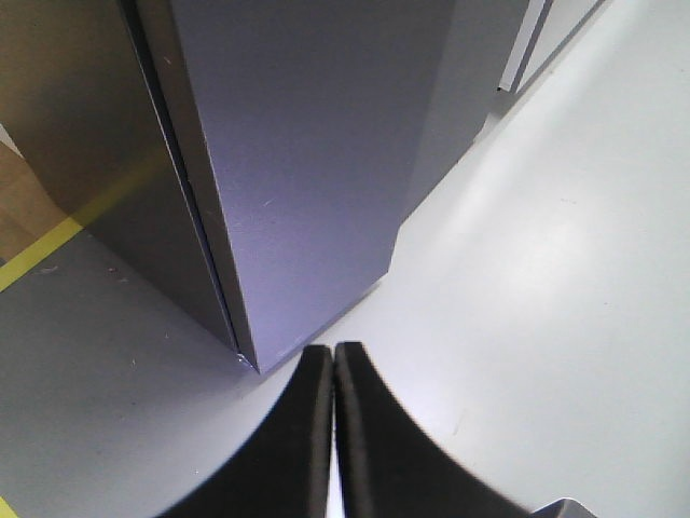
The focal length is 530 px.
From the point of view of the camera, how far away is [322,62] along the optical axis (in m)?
0.605

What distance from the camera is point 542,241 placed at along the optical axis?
1.296 meters

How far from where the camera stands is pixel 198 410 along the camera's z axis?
3.498ft

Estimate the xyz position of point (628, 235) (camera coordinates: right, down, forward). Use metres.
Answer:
(0.711, -0.011, 1.294)

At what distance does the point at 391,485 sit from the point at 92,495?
1106 mm

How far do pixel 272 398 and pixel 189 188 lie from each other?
1.925ft

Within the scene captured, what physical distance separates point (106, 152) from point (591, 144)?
1235 mm

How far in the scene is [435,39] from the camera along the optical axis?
0.822 metres

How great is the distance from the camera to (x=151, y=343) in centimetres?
113.8

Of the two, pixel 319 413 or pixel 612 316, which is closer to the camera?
pixel 319 413

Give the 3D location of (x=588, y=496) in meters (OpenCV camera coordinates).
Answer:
(0.467, 0.463, 0.982)

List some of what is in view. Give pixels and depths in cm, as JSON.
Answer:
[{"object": "grey floor", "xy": [560, 271], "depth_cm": 124.1}, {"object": "fridge", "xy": [163, 162], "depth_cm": 63.3}]

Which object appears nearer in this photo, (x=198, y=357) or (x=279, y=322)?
(x=279, y=322)

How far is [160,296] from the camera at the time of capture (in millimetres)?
1201

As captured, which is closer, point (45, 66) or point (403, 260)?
point (45, 66)

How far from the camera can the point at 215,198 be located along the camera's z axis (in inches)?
23.72

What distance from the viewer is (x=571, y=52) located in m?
1.629

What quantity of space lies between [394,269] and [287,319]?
364mm
